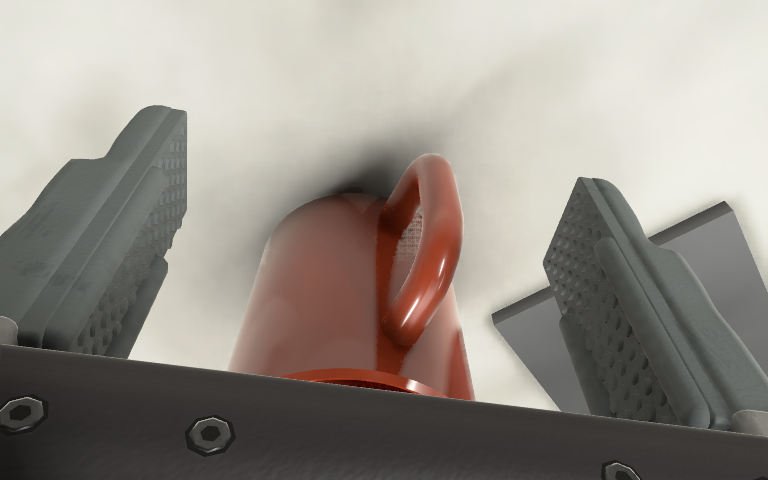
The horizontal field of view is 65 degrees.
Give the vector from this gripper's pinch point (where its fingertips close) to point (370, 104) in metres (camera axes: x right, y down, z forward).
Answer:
(-0.004, -0.034, 0.053)

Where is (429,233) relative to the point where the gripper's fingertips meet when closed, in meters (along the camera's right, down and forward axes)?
(0.013, 0.010, 0.000)

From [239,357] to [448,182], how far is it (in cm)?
7.8

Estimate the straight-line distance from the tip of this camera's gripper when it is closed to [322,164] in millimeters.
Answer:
71

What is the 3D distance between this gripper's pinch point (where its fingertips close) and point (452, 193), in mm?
22

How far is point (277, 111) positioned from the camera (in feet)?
0.680

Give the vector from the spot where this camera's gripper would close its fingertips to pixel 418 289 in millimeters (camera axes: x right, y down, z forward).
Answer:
(10, 24, -1)

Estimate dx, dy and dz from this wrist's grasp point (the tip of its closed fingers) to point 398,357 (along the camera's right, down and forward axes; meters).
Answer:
(0.005, 0.043, 0.004)

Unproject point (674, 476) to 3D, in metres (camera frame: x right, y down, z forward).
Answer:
(0.032, 0.026, 0.066)

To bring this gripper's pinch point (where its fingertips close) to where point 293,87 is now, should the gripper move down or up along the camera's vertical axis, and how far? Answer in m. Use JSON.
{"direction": "up", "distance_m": 0.039}

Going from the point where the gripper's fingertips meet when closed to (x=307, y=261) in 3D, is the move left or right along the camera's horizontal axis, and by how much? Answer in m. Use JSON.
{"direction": "left", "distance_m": 0.023}

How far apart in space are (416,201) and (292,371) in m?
0.074

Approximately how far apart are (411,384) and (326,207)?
0.283 ft

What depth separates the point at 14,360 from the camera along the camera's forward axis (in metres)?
0.062

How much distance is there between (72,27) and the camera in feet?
0.626

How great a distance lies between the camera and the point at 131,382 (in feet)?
0.206

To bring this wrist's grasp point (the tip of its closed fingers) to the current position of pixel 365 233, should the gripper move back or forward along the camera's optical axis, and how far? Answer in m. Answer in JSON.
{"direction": "forward", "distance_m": 0.050}

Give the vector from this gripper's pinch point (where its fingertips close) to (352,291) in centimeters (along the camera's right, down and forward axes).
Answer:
(-0.8, 2.7, 2.3)

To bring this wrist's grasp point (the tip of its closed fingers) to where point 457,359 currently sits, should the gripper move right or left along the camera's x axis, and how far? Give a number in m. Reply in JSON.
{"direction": "right", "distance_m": 0.023}

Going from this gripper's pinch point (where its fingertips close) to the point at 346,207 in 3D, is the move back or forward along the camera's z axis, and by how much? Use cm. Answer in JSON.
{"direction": "forward", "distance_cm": 6.4}
